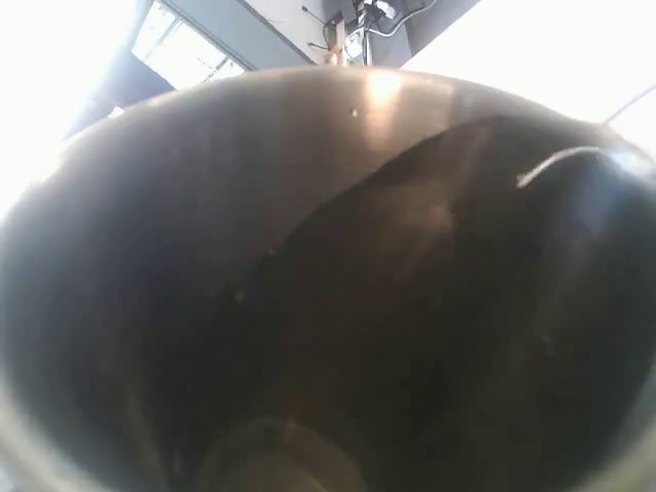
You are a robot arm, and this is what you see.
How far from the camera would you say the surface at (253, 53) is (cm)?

190.5

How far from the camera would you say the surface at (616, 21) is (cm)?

35.3

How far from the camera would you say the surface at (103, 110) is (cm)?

123.3

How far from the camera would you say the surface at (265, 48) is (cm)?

190.1

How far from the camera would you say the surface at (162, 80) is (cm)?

142.9

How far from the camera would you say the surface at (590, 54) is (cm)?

35.7

